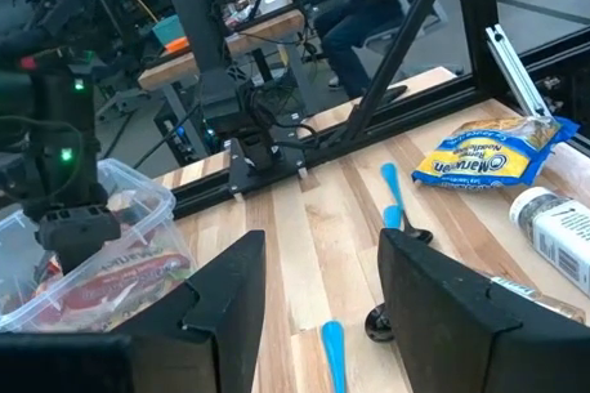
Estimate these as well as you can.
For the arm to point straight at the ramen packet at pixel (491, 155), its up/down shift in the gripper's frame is 0.08 m down.
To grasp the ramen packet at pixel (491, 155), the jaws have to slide right.
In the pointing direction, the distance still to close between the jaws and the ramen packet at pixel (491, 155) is 0.34 m.
